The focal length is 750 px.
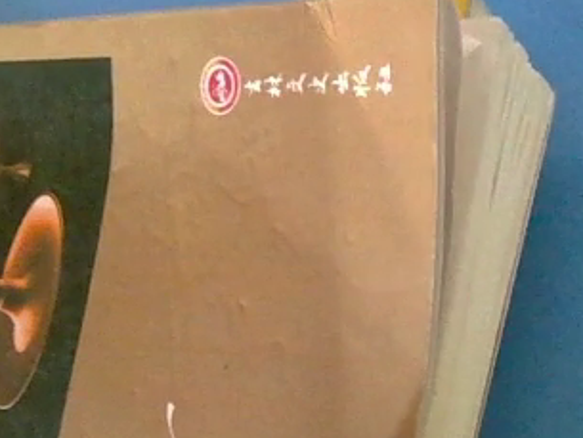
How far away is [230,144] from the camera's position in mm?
105

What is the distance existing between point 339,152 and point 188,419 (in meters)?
0.042

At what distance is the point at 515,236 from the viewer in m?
0.100

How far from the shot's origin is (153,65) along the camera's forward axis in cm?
11.9

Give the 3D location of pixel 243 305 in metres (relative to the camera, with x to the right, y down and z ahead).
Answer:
(-0.006, 0.012, 0.100)

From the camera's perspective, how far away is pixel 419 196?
0.086 meters

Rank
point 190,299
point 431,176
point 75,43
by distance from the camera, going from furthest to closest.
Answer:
point 75,43 → point 190,299 → point 431,176

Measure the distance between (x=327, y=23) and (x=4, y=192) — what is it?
7.5cm

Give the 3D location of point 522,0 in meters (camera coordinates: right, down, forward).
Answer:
(0.040, -0.038, 0.130)

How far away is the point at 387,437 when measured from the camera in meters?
0.083

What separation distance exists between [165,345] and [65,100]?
0.163 feet

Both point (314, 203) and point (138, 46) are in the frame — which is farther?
point (138, 46)

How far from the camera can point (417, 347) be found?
0.083 meters

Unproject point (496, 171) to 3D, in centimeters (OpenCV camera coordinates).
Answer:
(2.6, -0.6, 9.3)

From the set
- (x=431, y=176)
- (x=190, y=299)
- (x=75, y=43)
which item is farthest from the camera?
(x=75, y=43)

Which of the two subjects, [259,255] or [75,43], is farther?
[75,43]

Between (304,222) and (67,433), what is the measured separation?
5.5 cm

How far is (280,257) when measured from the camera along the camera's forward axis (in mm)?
97

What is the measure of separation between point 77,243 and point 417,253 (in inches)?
2.50

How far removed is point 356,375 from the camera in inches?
3.42

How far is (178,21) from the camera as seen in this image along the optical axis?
0.117 meters

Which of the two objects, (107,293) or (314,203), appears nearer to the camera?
(314,203)
